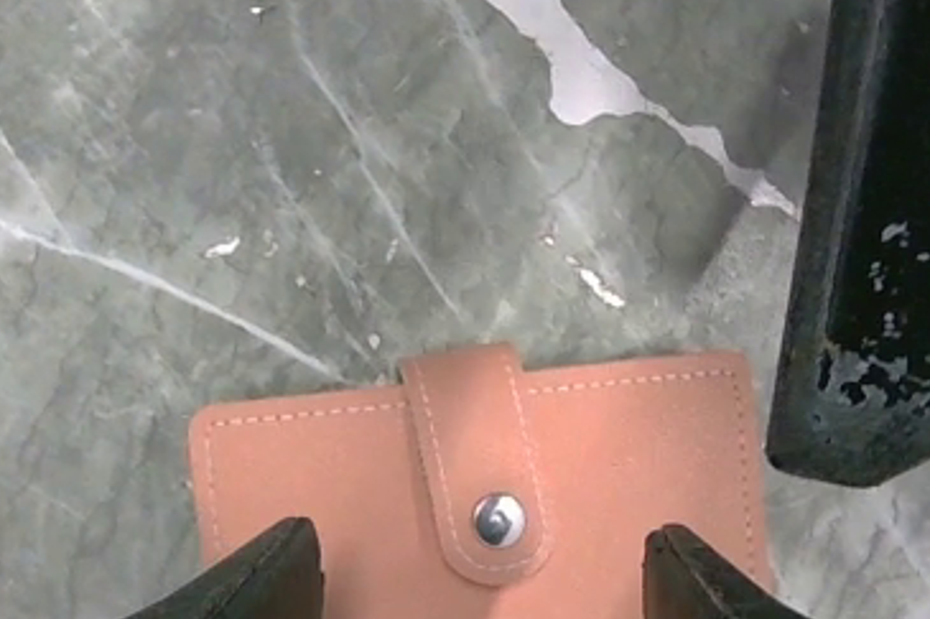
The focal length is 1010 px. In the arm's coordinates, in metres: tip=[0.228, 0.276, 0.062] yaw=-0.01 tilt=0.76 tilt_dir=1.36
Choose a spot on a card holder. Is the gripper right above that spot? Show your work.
Card holder: pixel (500, 579)
Where the gripper would land: (470, 490)
Error right in the picture ~ 0.005 m
Error up in the picture ~ -0.017 m
Picture right, in the arm's axes = (cos(yaw), sin(yaw)) = (cos(-0.01), sin(-0.01)) = (1.000, -0.010)
Picture up, in the arm's axes = (-sin(yaw), cos(yaw)) = (0.010, 1.000)
Move = error right * picture right + error up * picture up = 0.005 * (1.000, -0.010) + (-0.017) * (0.010, 1.000) = (0.005, -0.017) m
New position = tip + move = (0.228, 0.276) + (0.005, -0.017) = (0.233, 0.259) m
Distance to move = sqrt(0.005**2 + (-0.017)**2) = 0.018 m
Lined up (within 0.02 m)? 0.018 < 0.02, so yes
